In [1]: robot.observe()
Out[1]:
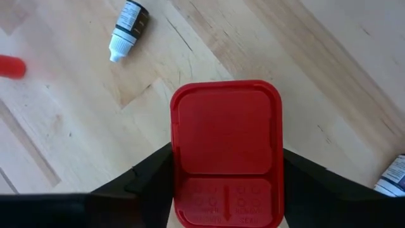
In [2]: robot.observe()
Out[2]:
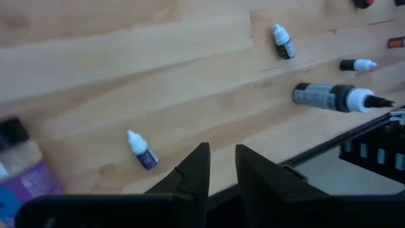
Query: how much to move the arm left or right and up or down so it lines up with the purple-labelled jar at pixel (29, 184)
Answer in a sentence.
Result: Slide 6.1 inches to the left and 2.2 inches down.
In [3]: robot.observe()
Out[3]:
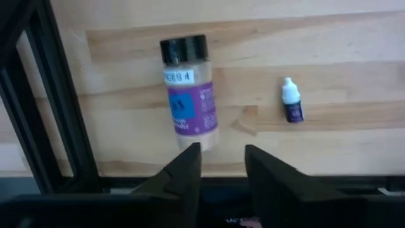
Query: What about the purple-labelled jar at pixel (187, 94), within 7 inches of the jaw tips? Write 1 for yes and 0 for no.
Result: 1
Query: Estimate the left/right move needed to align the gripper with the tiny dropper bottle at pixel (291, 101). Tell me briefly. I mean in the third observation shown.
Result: 3.1 inches to the right, more or less.
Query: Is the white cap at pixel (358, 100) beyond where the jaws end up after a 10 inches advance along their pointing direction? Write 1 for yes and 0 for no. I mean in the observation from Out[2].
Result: 0
